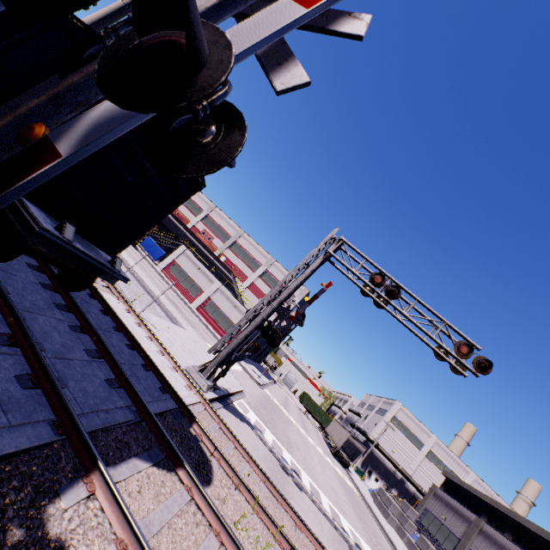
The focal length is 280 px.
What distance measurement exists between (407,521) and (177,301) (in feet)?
106

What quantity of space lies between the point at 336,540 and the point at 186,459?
9.14m

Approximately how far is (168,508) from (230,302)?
33301 millimetres

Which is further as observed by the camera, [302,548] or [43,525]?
[302,548]

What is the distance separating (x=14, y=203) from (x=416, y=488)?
2540 inches

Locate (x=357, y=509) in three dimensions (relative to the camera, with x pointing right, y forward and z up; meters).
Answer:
(6.24, 20.92, -17.82)

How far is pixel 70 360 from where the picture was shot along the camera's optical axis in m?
5.29

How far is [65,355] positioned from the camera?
530cm

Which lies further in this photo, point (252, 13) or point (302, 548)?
point (302, 548)

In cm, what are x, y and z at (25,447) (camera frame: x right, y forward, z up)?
(-294, 323, -203)

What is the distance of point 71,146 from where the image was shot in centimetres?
161

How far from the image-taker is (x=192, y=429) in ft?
24.5

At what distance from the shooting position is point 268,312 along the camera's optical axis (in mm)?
12148

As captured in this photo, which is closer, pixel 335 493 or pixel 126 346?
pixel 126 346

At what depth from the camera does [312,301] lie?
45.2 feet

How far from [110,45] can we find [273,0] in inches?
58.0

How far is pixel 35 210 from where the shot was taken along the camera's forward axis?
525 centimetres

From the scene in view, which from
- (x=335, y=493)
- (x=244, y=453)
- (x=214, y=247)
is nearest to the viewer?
(x=244, y=453)

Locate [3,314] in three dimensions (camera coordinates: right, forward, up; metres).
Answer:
(-4.58, 4.63, -0.66)

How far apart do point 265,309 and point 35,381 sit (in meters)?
8.74

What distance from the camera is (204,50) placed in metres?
1.43

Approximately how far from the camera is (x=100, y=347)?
21.2ft

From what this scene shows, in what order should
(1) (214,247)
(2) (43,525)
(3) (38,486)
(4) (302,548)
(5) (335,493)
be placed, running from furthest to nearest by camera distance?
(1) (214,247) → (5) (335,493) → (4) (302,548) → (3) (38,486) → (2) (43,525)
